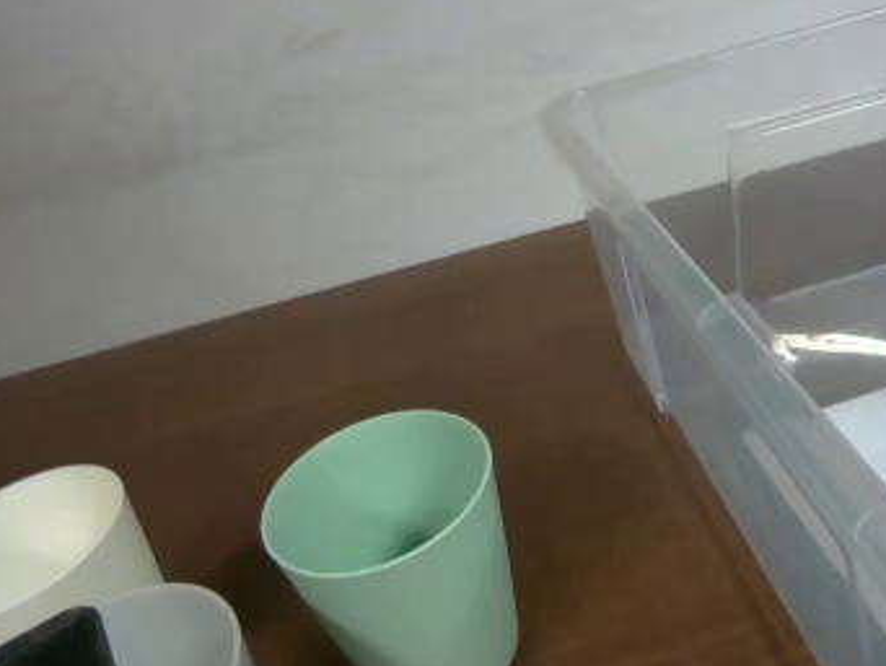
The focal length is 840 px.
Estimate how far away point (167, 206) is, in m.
0.586
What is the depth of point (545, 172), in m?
0.612
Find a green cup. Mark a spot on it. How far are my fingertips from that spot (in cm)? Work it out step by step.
Where the fingertips would meet: pixel (520, 650), depth ≈ 9.5 cm
Green cup: pixel (379, 516), depth ≈ 31.5 cm
Forward = object depth - fingertip depth = 31.5 - 9.5 = 22.0 cm
Right of the fingertips ≈ -5.5 cm
Down from the fingertips ≈ 2.8 cm
Distance = √(forward² + right² + down²) = √(22.0² + (-5.5)² + 2.8²) = 22.8 cm
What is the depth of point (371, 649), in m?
0.262
